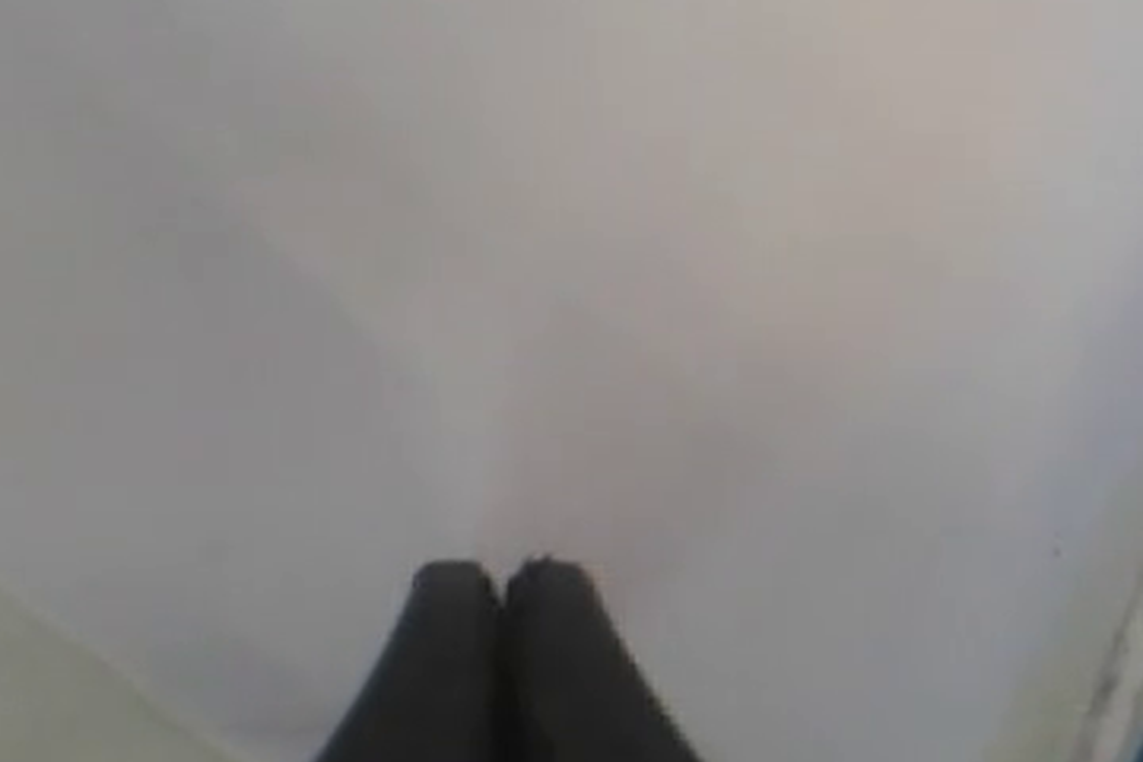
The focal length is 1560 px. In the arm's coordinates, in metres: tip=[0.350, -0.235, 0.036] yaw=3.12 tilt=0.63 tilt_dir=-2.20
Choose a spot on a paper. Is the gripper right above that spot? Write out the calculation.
Paper: at (515, 112)
Going straight down, the gripper lands at: (436, 663)
Error right in the image: about 0.007 m
Error up in the image: about 0.048 m
Image right, in the arm's axes = (cos(yaw), sin(yaw)) = (cos(3.12), sin(3.12)) = (-1.000, 0.022)
Image up, in the arm's axes = (-sin(yaw), cos(yaw)) = (-0.022, -1.000)
Move = error right * image right + error up * image up = 0.007 * (-1.000, 0.022) + 0.048 * (-0.022, -1.000) = (-0.008, -0.048) m
Target = tip + move = (0.350, -0.235) + (-0.008, -0.048) = (0.342, -0.283) m
Distance to move = sqrt((-0.008)^2 + (-0.048)^2) = 0.049 m
Lined up (within 0.02 m)? 0.049 >= 0.02, so no
